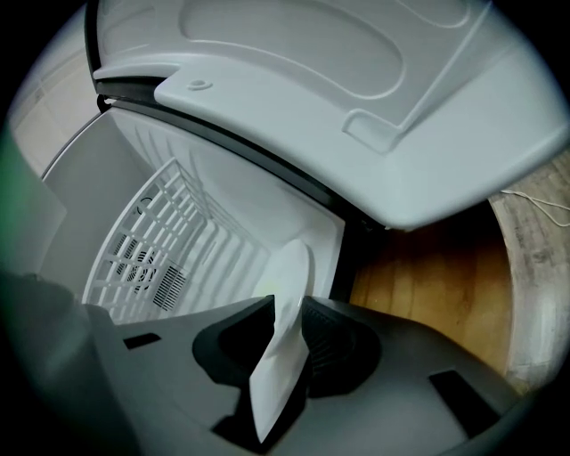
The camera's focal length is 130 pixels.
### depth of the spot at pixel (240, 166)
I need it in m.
0.118 meters

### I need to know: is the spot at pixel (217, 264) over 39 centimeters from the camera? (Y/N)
N

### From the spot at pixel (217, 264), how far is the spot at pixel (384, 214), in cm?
29.9 centimeters

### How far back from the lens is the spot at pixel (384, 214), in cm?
4.4 centimeters

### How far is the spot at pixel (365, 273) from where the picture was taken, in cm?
13.1 centimeters

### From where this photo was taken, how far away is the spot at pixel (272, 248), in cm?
27.4 centimeters

